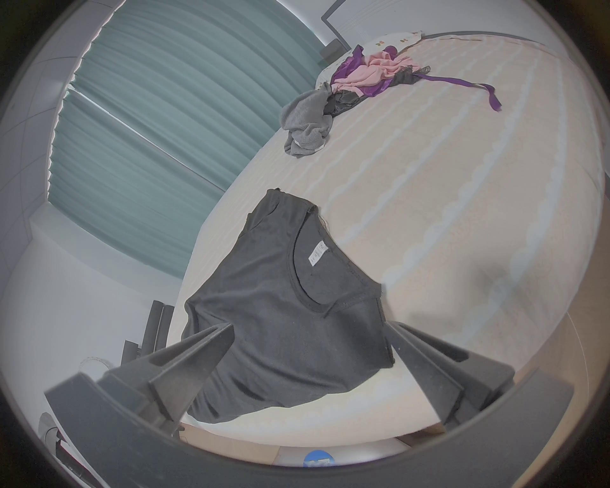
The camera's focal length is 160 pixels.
<question>distance from camera to pixel x=243, y=377?
Options: 32.5 cm | 19.5 cm | 11.7 cm</question>
<answer>19.5 cm</answer>
<question>Work out how far pixel x=269, y=245 is from pixel x=243, y=377.
Options: 22.8 cm | 42.5 cm</question>
<answer>22.8 cm</answer>
<question>Say which is more distant from the camera: pixel x=269, y=344 or pixel x=221, y=164.
Options: pixel x=221, y=164 | pixel x=269, y=344</question>
<answer>pixel x=221, y=164</answer>
<question>Could you check if pixel x=301, y=224 is closer to the camera than 20 cm?
Options: No | Yes</question>
<answer>No</answer>
<question>in the picture how much farther away pixel x=285, y=266 is than pixel x=262, y=355
Options: 2.7 cm | 5.5 cm</question>
<answer>5.5 cm</answer>
<question>Is pixel x=269, y=245 less than 70 cm from the camera?
Options: Yes | No</question>
<answer>Yes</answer>
